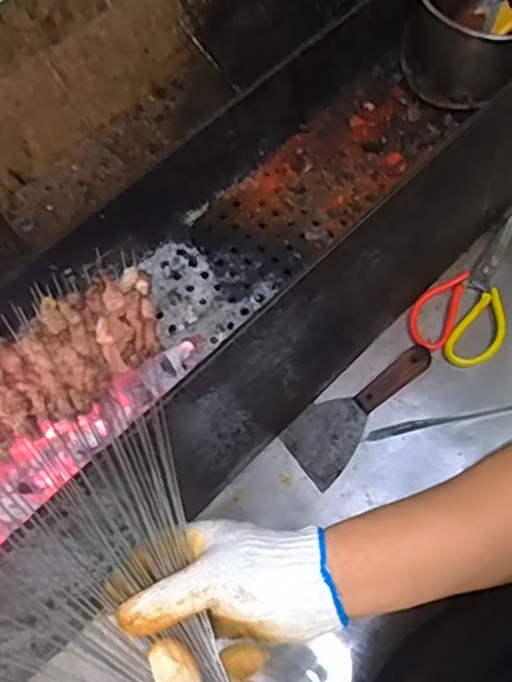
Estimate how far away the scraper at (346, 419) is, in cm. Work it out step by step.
Opposite edges: (299, 466), (419, 346)
Actual size ≈ 19.6 cm
Apparent size = √((419 - 299)² + (466 - 346)²) = 170 px
Focal length ≈ 660 px
Distance = focal length × actual size / apparent size = 660 × 19.6 / 170 = 76.1 cm
